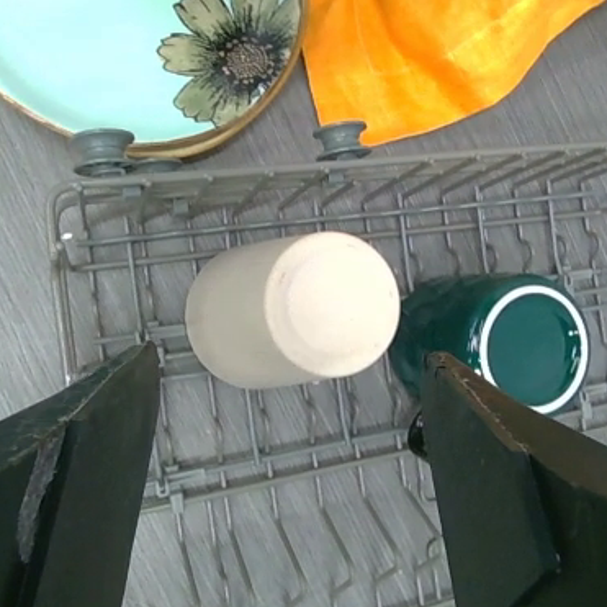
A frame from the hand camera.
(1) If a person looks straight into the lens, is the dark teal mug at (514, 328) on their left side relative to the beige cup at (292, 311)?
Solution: yes
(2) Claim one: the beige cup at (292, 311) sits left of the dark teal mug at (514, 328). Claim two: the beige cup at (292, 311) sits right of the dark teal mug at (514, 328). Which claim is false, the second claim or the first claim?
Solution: the second claim
